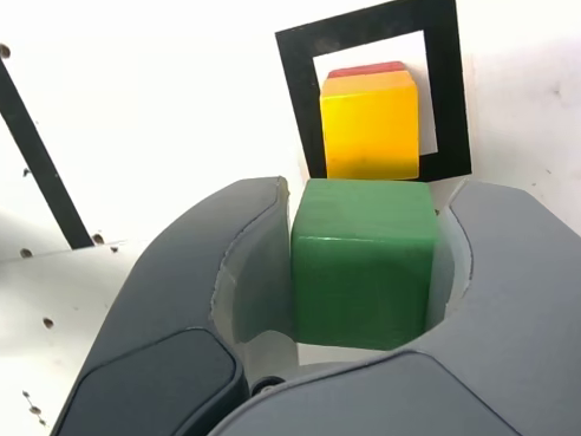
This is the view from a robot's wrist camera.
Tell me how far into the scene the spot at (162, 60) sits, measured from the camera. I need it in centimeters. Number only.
27
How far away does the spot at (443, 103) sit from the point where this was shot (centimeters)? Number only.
26
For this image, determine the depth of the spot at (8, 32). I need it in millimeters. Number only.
277
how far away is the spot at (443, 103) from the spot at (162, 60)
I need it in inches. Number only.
7
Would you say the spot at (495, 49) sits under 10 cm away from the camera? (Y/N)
N.
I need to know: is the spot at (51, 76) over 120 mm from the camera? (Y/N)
Y.
